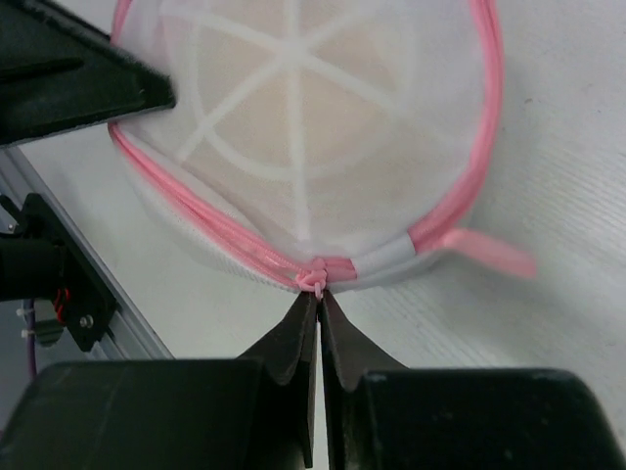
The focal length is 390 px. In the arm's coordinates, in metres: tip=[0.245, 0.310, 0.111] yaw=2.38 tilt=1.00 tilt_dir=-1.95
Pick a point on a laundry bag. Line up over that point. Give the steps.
Laundry bag: at (316, 162)
Spot straight below the gripper: (317, 287)
Offset right in the picture ≈ -0.002 m
Offset up in the picture ≈ 0.050 m
Picture right, in the arm's axes = (cos(yaw), sin(yaw)) = (cos(2.38), sin(2.38)) = (-0.724, 0.690)
Picture up, in the arm's axes = (-sin(yaw), cos(yaw)) = (-0.690, -0.724)
Move = offset right × picture right + offset up × picture up = -0.002 × (-0.724, 0.690) + 0.050 × (-0.690, -0.724) = (-0.033, -0.038) m
New position = tip + move = (0.245, 0.310) + (-0.033, -0.038) = (0.212, 0.272) m
Distance to move = √((-0.033)² + (-0.038)²) = 0.050 m
Lined up before moving (within 0.02 m)? 0.050 ≥ 0.02, so no
